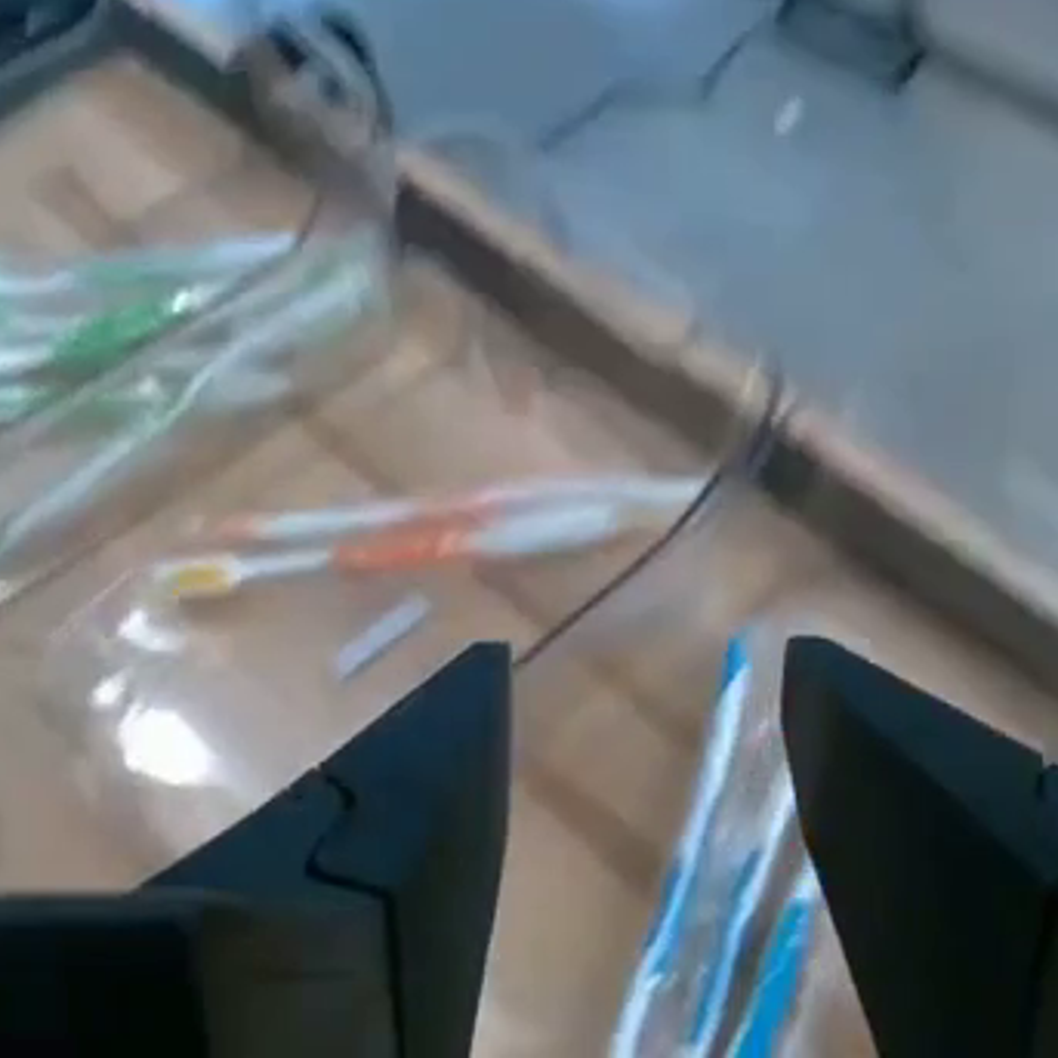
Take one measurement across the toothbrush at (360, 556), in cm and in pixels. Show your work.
True size ≈ 17.6 cm
Edge pixels: (160, 584), (624, 521)
Size in pixels = √((624 - 160)² + (584 - 521)²) = 468 px
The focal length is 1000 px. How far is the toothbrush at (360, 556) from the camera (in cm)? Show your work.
Distance = focal length · true size / size in pixels = 1000 · 17.6 / 468 = 37.6 cm
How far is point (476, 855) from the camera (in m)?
0.082
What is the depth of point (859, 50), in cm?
177.7
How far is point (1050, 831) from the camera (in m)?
0.064
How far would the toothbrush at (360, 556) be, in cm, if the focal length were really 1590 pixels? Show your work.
Distance = focal length · true size / size in pixels = 1590 · 17.6 / 468 = 59.8 cm
